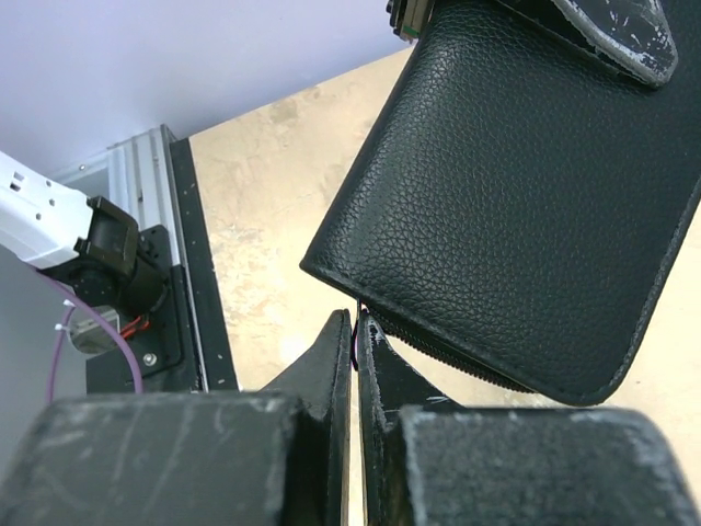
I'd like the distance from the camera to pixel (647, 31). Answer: Approximately 13.6 centimetres.
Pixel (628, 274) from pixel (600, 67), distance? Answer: That's roughly 6.9 centimetres.
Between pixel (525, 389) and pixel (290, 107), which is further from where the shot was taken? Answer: That's pixel (290, 107).
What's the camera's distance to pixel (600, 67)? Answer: Depth: 14.0 centimetres.
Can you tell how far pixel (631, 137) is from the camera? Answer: Estimated at 13.7 centimetres.
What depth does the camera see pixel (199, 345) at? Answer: It's roughly 48.7 centimetres from the lens.
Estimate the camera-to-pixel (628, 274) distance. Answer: The camera is 13.1 centimetres from pixel (628, 274).
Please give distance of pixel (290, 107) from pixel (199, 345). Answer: Around 36.9 centimetres, point to point.
